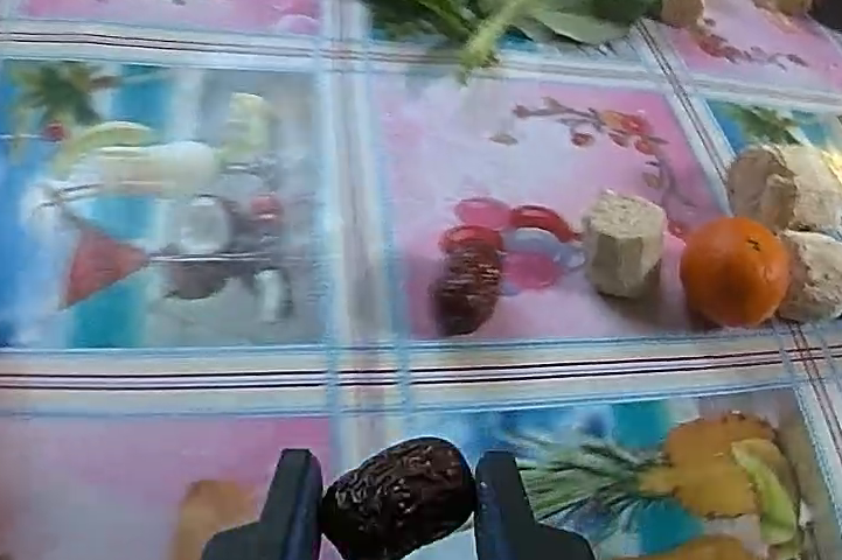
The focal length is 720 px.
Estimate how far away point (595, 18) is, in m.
0.309
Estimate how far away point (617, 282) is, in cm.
21.0
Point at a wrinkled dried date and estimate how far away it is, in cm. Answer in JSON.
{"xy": [395, 504], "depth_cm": 11.1}
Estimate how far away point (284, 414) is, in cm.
18.2
